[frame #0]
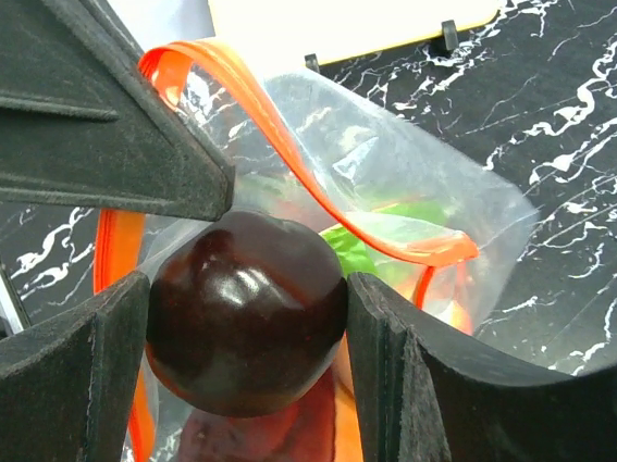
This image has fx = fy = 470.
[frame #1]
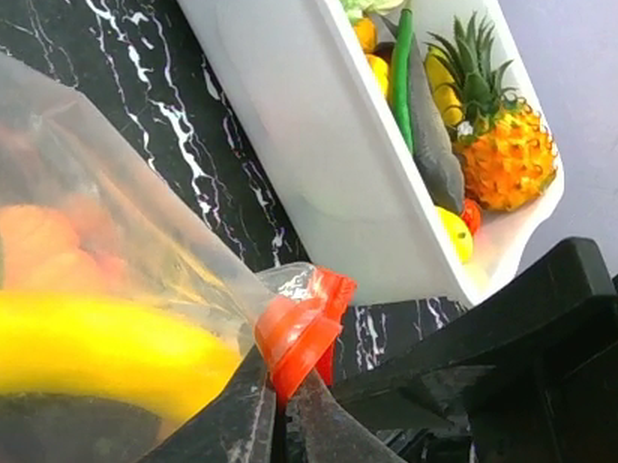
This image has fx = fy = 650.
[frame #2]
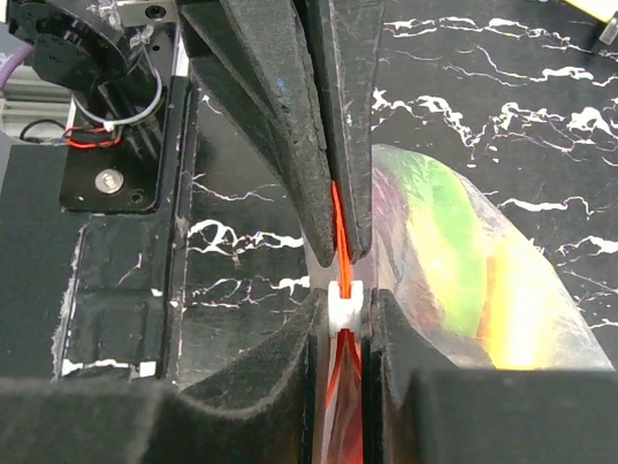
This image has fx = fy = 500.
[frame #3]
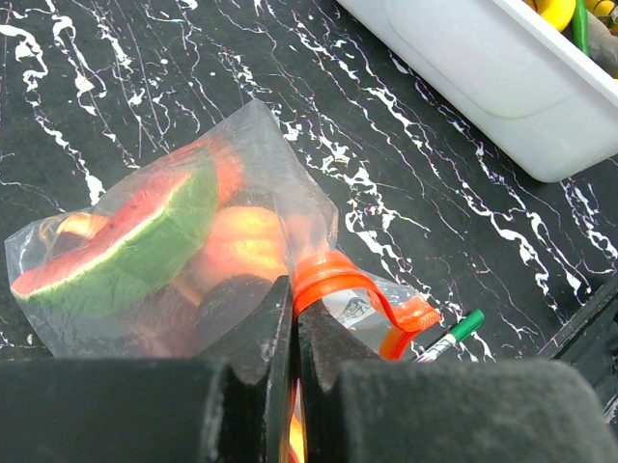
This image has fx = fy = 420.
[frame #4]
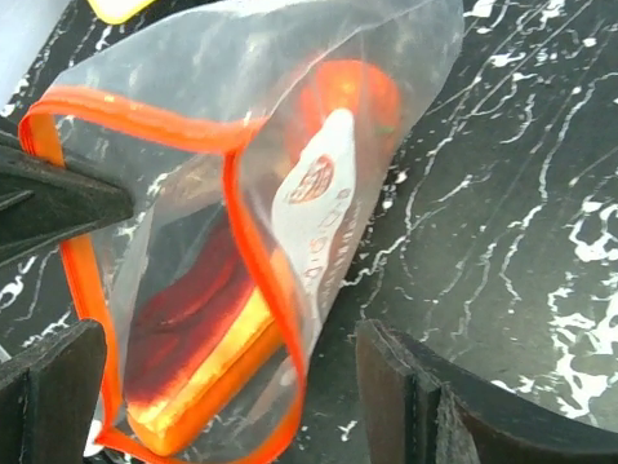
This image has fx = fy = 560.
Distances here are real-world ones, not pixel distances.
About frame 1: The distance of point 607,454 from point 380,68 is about 0.483 m.
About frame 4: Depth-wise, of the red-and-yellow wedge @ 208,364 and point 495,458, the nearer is point 495,458.
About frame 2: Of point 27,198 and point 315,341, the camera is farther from point 27,198.
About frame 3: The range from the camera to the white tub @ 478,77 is 0.439 m.
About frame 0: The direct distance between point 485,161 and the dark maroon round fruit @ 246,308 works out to 0.365 m.
